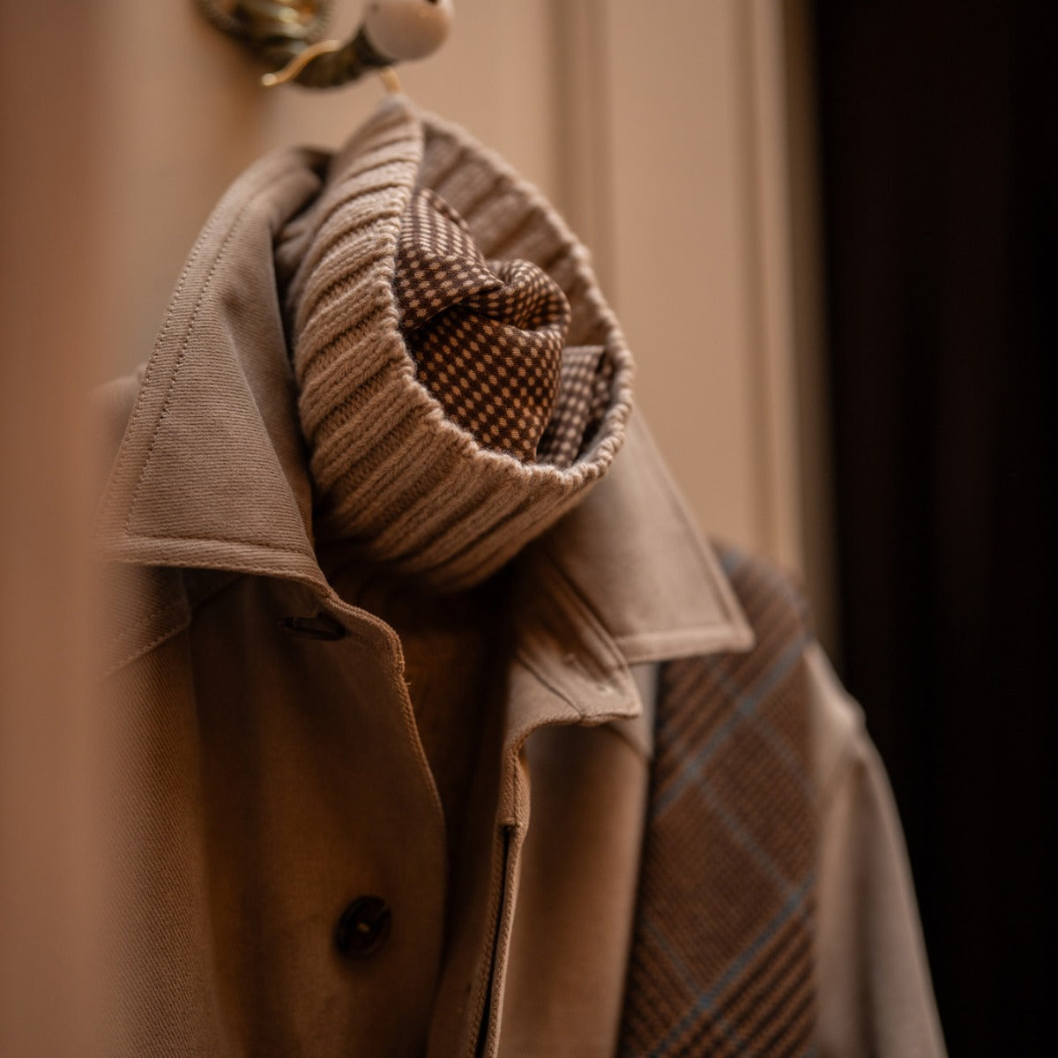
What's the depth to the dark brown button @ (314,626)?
411 millimetres
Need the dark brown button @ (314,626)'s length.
20 millimetres
